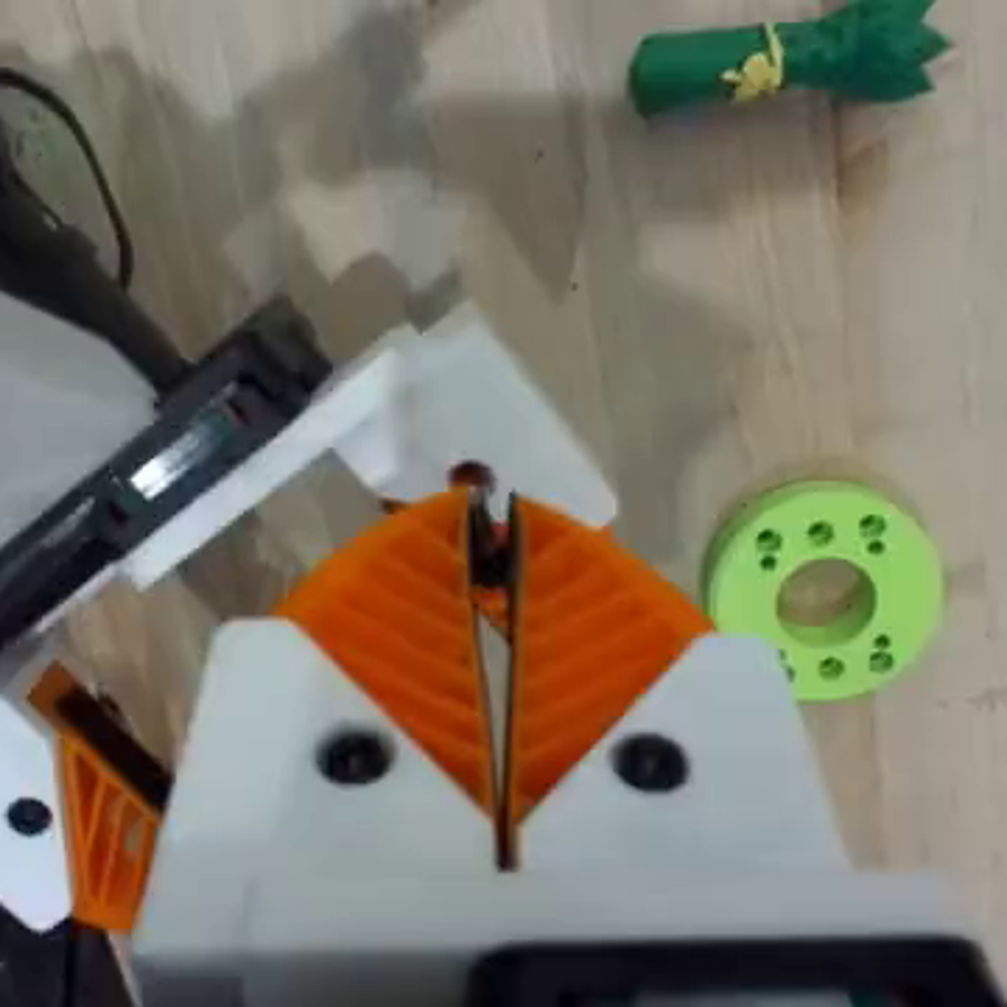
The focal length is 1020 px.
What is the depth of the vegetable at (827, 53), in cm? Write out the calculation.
Physical size ≈ 10.1 cm
Edge pixels: (631, 65), (950, 47)
Apparent size = √((950 - 631)² + (65 - 47)²) = 320 px
Depth = focal length × physical size / apparent size = 1020 × 10.1 / 320 = 32.2 cm
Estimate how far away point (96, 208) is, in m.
0.369
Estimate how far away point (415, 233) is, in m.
0.370
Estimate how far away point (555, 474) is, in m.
0.214
